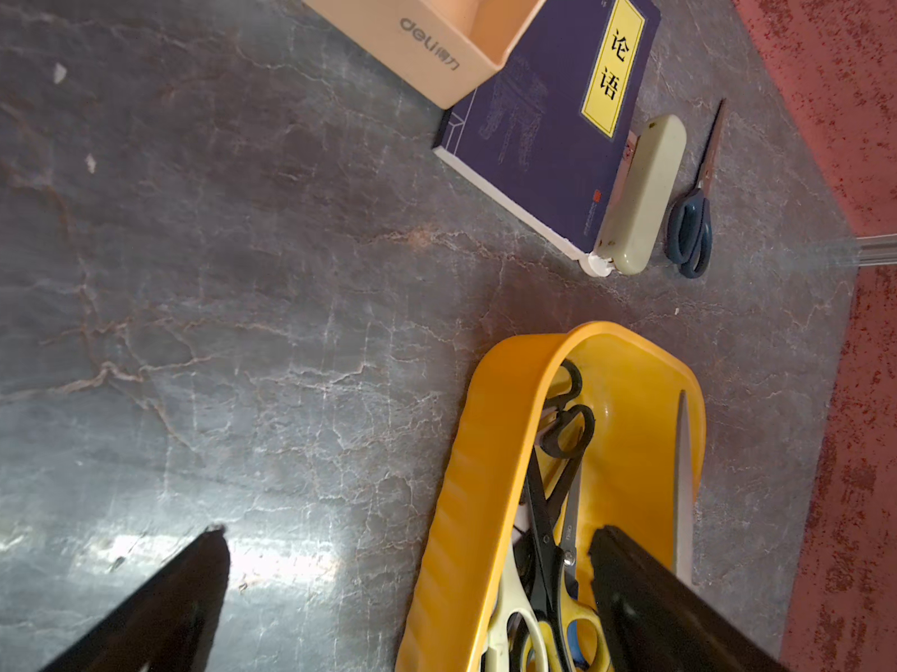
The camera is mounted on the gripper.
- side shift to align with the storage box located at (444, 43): 16 millimetres right
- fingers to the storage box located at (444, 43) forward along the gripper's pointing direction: 140 millimetres
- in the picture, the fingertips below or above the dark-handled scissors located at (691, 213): below
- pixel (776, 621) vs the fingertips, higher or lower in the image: lower
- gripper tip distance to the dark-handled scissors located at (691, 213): 377 millimetres
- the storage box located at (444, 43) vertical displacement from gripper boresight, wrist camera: 120 millimetres up
